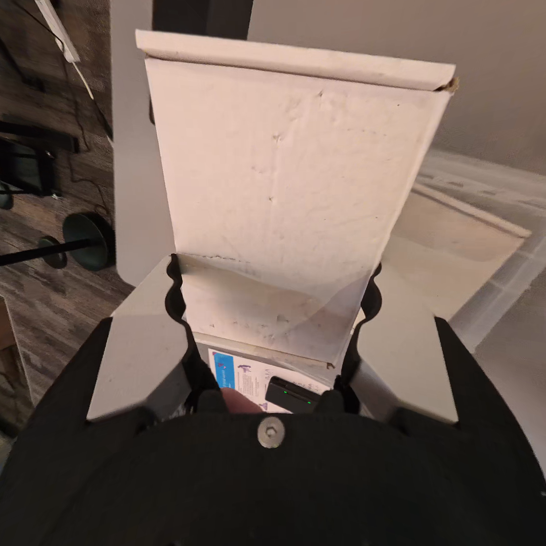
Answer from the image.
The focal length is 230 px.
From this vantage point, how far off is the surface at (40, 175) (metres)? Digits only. 1.337
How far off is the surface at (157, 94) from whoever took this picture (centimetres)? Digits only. 8.6
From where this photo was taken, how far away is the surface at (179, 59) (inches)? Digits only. 3.1
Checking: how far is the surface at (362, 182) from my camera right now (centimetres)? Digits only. 9.0
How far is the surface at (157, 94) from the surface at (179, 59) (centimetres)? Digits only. 1.5
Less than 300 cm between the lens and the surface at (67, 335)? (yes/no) Yes
